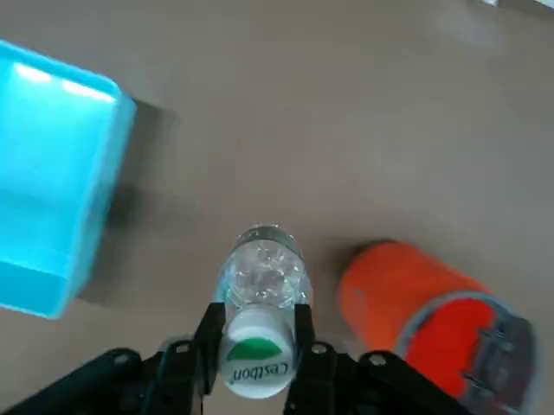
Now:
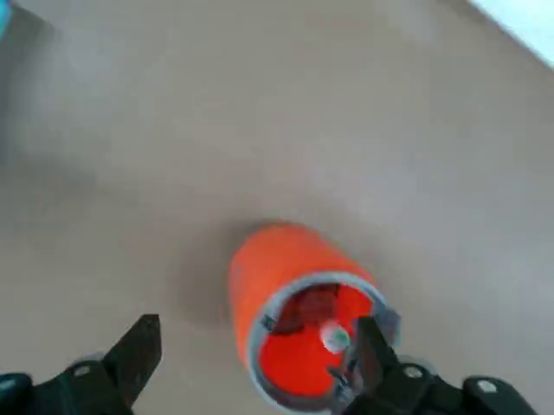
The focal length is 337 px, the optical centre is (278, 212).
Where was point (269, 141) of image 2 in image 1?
[345, 160]
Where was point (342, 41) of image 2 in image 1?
[400, 55]
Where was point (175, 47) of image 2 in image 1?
[252, 93]
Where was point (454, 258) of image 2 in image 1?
[535, 237]
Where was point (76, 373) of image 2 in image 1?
on the gripper
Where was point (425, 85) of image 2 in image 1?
[485, 78]
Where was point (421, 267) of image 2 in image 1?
[503, 251]
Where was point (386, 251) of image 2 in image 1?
[466, 241]
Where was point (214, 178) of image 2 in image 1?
[301, 202]
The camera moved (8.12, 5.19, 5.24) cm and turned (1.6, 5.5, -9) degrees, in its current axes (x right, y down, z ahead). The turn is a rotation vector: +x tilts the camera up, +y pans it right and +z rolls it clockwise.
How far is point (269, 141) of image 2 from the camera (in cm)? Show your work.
In image 1: (345, 160)
Lens distortion: small
Corrected for the turn = (345, 160) rotated by (-1.6, -5.5, 9) degrees = (318, 179)
Disparity in x = 318 - 269 = 49 px
Pixels from centre = 318 - 278 = 40 px
Depth = (focal length × move right - pixels from centre × move ahead) / disparity = (337 × 8.12 - 40 × 5.24) / 49 = (2736.44 - 209.6) / 49 = 2526.84 / 49 = 51.6 cm
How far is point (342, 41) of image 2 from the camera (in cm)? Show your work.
In image 1: (400, 55)
Lens distortion: small
Corrected for the turn = (400, 55) rotated by (-1.6, -5.5, 9) degrees = (385, 89)
Disparity in y = 89 - 41 = 48 px
Pixels from centre = 89 - 212 = -123 px
Depth = (focal length × move down - pixels from centre × move ahead) / disparity = (337 × 5.19 - (-123) × 5.24) / 48 = (1749.03 - (-644.52)) / 48 = 2393.55 / 48 = 49.9 cm
